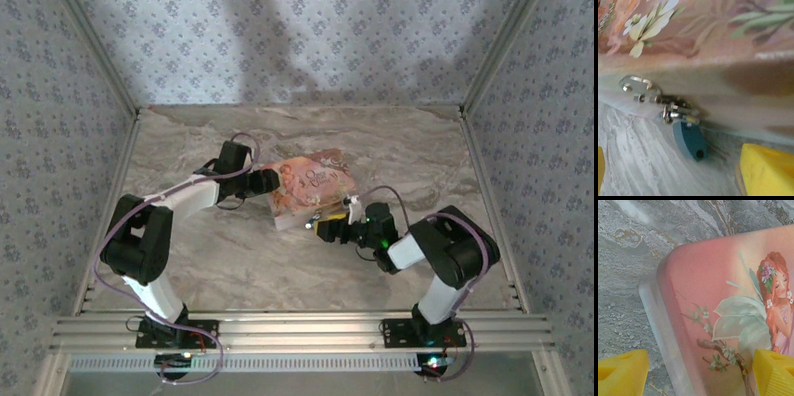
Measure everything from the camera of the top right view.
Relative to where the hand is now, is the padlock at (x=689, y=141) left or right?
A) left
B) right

B) right

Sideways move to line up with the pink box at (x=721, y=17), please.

right: 14 millimetres

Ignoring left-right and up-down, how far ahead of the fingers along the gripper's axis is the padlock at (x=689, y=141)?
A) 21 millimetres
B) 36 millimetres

A) 21 millimetres

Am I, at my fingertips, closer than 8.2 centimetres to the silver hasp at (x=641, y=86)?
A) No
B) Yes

B) Yes

